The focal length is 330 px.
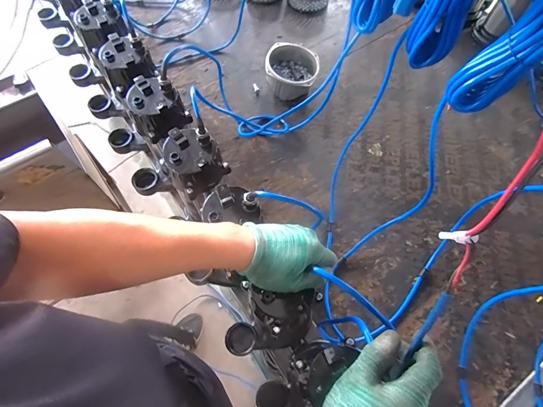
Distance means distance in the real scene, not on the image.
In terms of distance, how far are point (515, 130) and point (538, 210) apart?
21.6 cm

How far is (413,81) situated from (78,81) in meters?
0.91

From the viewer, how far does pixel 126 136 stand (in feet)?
2.58

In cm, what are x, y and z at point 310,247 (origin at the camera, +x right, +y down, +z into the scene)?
(4.7, 5.3, 39.5)

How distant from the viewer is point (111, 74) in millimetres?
618

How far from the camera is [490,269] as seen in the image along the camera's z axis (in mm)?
690

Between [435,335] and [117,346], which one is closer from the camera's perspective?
[117,346]

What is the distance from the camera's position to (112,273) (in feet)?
1.15

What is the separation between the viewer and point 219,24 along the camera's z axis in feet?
3.33

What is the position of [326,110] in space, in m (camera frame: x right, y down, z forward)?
(0.147, -0.247, 0.872)

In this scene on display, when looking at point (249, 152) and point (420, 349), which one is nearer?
point (420, 349)

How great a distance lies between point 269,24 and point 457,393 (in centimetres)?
104.7

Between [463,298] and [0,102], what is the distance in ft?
4.54

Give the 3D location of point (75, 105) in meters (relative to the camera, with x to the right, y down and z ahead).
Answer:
(-1.106, -0.555, 1.853)

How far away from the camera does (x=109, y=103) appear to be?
0.83 m

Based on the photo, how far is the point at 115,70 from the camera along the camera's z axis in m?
0.61

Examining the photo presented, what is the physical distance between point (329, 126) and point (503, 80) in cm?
48.6

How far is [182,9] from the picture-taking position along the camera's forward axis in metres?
1.04

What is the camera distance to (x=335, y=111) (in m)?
0.87

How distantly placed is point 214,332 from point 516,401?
1.02 m

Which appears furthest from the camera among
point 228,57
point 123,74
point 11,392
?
point 228,57

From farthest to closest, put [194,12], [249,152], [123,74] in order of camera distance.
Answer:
[194,12] > [249,152] > [123,74]

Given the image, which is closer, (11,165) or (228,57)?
(11,165)
